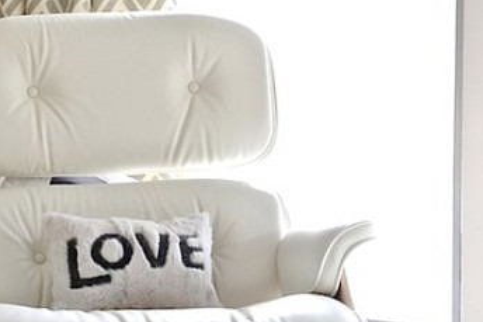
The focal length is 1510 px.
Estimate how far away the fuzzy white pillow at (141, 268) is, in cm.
272.9
